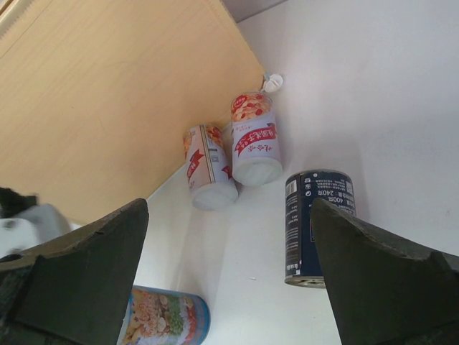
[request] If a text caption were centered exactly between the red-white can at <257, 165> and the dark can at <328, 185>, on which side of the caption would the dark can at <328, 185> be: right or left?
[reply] right
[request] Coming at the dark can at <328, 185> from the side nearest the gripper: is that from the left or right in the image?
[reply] left
